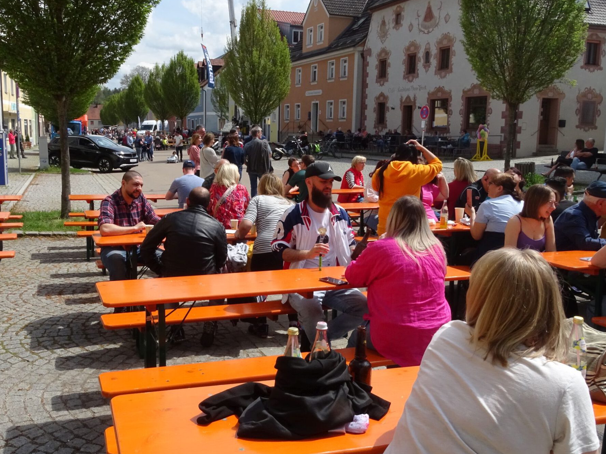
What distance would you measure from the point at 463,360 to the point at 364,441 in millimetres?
654

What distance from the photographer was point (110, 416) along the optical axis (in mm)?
4117

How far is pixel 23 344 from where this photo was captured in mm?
5368

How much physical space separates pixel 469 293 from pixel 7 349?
460 centimetres

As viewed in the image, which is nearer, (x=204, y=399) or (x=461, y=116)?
(x=204, y=399)

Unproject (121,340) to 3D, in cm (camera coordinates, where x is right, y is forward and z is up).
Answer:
(-170, 560, -106)

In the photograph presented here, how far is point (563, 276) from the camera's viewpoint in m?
6.25

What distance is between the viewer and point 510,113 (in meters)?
19.0

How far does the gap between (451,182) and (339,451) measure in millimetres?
7381

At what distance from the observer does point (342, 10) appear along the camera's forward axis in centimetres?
4292

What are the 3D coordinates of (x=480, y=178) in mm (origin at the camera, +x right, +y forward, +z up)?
(2940, 10448, 818)

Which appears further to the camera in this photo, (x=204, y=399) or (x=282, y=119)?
(x=282, y=119)

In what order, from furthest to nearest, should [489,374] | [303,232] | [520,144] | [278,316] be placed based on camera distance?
[520,144]
[278,316]
[303,232]
[489,374]

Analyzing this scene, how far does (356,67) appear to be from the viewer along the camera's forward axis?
38.8 metres

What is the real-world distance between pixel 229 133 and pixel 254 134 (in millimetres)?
1806

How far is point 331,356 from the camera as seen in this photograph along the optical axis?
242 centimetres

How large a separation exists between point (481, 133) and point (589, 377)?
83.1 ft

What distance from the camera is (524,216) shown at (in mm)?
5728

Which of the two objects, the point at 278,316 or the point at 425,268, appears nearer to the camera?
the point at 425,268

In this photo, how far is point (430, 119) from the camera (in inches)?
1302

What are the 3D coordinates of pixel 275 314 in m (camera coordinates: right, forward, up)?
(-0.24, 5.23, -0.75)

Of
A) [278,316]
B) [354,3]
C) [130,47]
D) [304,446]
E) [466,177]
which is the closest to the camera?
[304,446]

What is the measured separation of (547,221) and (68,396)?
15.0 feet
